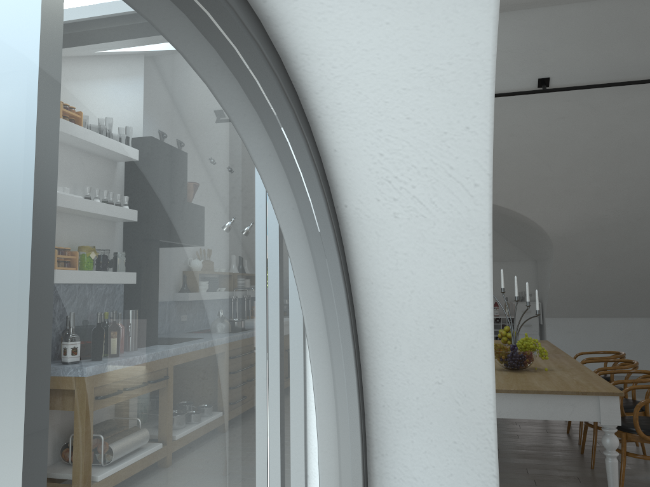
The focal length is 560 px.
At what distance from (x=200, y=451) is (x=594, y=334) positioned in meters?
25.2

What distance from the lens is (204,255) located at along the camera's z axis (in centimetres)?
3309

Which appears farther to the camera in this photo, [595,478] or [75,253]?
[75,253]

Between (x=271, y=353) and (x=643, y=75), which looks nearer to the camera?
(x=643, y=75)

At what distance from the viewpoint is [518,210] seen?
297 inches

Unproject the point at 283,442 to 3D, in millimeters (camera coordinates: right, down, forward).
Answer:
(-1022, 4919, 14101)

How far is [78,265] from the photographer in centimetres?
3317

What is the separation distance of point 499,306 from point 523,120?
460 centimetres

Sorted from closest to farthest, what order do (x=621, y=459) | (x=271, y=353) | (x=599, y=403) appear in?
(x=599, y=403) < (x=621, y=459) < (x=271, y=353)

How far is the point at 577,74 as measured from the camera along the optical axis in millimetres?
5910

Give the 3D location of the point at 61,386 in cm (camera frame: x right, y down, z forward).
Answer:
(-1473, 800, 3179)

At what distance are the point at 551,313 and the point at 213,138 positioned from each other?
26.0 metres

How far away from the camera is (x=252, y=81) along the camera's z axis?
48.5 ft

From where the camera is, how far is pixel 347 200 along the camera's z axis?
948 millimetres

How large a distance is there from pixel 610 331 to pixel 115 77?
100 feet

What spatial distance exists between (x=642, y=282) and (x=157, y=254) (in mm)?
28922

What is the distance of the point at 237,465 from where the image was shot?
91.9 ft

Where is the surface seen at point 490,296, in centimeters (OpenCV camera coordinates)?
(30, 10, 102)

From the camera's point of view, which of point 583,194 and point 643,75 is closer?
point 643,75

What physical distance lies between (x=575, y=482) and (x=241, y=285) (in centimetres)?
2818

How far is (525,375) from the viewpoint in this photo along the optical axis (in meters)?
4.16

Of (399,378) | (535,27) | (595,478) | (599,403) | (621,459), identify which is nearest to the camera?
(399,378)

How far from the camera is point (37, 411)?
15379mm
